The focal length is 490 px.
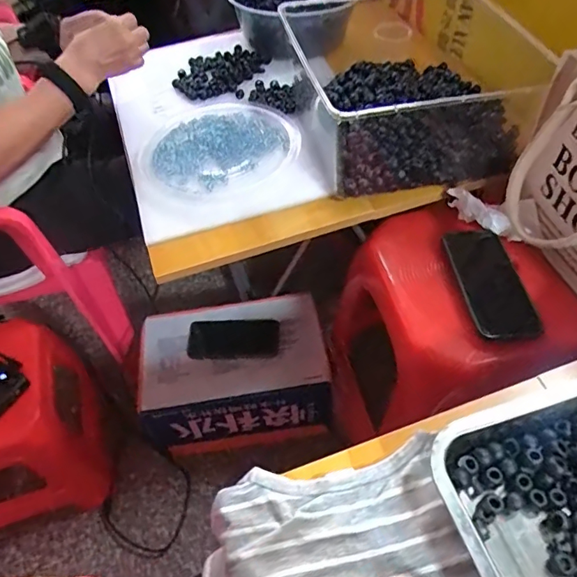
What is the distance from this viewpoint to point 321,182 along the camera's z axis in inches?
25.75

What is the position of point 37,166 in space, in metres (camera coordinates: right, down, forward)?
(-0.382, -0.185, 0.741)

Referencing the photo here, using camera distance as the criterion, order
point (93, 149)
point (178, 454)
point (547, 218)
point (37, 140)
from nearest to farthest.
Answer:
point (547, 218) → point (37, 140) → point (93, 149) → point (178, 454)

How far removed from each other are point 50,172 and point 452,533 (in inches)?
28.77

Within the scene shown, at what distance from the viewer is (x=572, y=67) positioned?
1.757 ft

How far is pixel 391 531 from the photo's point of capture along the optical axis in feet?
1.239

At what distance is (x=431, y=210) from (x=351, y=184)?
0.124 metres

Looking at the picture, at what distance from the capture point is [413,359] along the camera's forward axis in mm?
578

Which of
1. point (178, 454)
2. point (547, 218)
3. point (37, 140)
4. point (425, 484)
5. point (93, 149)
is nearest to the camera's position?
point (425, 484)

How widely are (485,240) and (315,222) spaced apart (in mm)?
260

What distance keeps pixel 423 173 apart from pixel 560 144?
15.8 centimetres

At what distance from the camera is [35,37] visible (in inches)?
28.84

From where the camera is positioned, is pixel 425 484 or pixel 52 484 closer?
pixel 425 484

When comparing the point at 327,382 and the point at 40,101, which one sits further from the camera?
the point at 327,382

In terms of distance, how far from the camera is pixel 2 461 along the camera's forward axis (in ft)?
2.402

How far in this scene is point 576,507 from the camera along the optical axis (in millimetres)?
365

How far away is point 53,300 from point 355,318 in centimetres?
74.8

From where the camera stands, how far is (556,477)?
14.74 inches

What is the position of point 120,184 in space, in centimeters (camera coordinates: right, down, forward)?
(-29.2, -18.1, 84.6)

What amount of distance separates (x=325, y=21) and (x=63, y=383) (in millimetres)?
857

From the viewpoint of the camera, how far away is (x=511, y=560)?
35.6 centimetres

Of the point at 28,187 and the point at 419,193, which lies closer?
the point at 419,193

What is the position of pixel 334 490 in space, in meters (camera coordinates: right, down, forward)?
(0.037, 0.162, 0.397)
